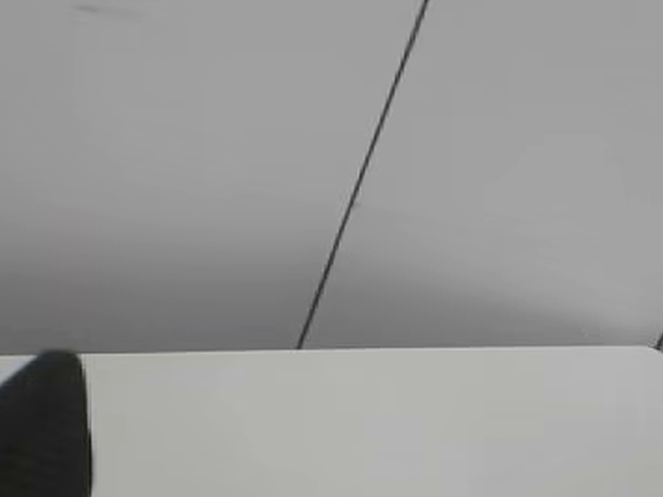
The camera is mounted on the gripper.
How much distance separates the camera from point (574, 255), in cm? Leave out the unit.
73.3
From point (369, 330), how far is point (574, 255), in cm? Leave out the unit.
17.5
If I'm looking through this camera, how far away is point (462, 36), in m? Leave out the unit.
0.595
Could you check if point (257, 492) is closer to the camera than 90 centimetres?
Yes.
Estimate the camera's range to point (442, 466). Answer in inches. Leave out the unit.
22.1
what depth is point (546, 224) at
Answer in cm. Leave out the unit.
70.7
